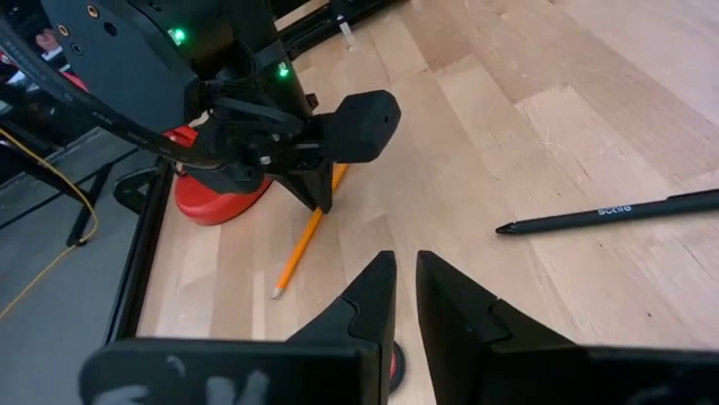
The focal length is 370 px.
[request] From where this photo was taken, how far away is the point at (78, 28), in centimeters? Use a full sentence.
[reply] The point at (78, 28) sits 17.7 cm from the camera.
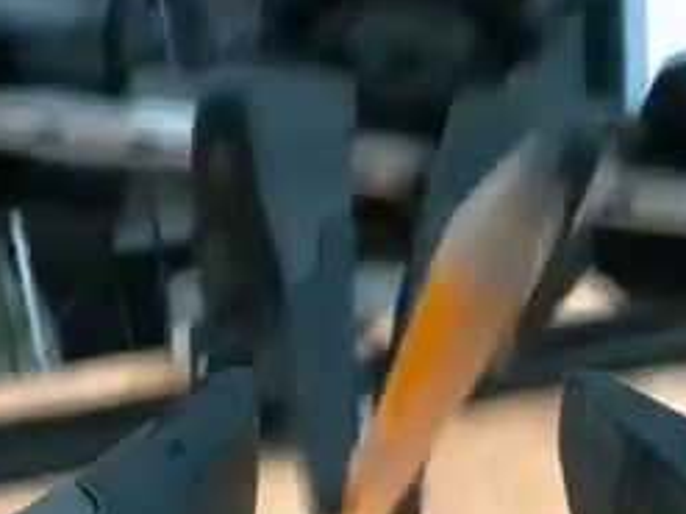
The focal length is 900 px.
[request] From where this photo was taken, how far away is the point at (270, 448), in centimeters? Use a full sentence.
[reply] The point at (270, 448) sits 61.1 cm from the camera.
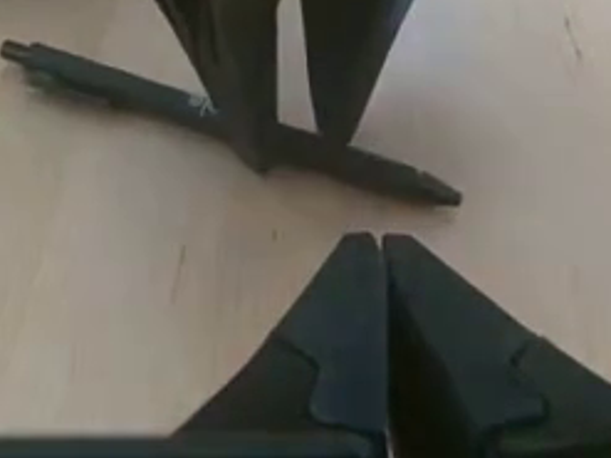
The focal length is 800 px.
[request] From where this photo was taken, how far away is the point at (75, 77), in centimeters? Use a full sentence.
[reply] The point at (75, 77) sits 23.5 cm from the camera.
